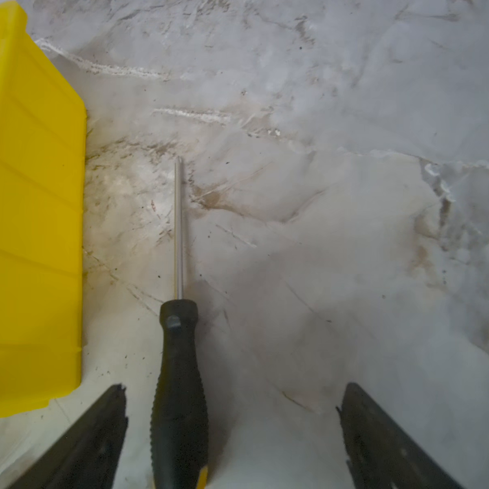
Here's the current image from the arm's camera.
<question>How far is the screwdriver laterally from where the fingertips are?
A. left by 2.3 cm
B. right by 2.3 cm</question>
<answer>A. left by 2.3 cm</answer>
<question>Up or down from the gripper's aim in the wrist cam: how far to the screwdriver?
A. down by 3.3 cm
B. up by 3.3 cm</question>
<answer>A. down by 3.3 cm</answer>
